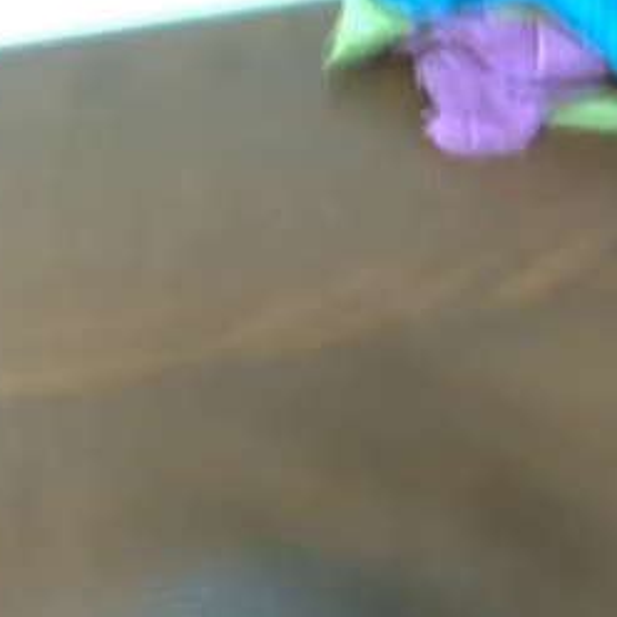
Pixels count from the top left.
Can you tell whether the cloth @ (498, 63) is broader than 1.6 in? Yes
